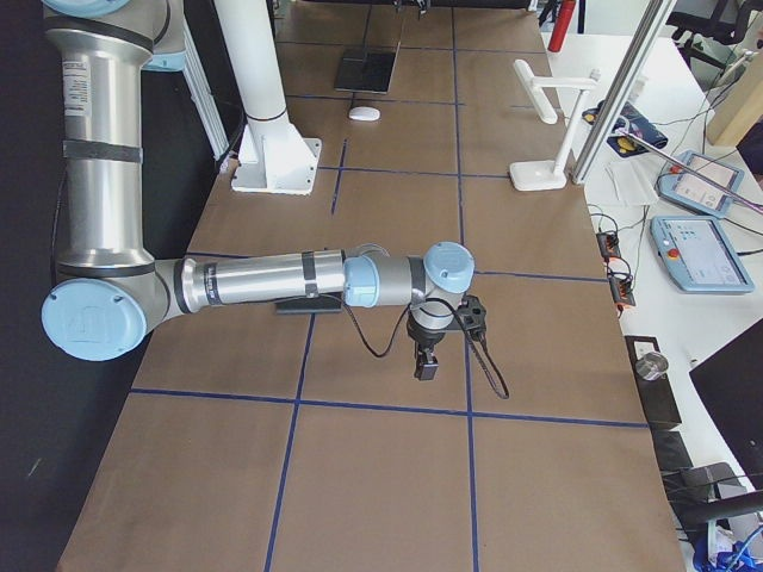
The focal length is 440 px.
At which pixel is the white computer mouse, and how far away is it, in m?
(364, 113), 1.630 m
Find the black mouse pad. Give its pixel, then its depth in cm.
(306, 304), 115.1 cm
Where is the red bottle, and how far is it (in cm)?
(564, 17), 199.8 cm
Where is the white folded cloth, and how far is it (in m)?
(628, 182), 1.584 m
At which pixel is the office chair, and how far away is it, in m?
(699, 25), 3.109 m
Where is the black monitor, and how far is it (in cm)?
(731, 383), 89.8 cm
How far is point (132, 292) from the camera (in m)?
0.584
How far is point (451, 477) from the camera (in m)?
0.932
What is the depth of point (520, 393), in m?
1.032
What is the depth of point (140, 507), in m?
0.897
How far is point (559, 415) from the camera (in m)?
1.008
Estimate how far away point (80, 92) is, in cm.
53.4
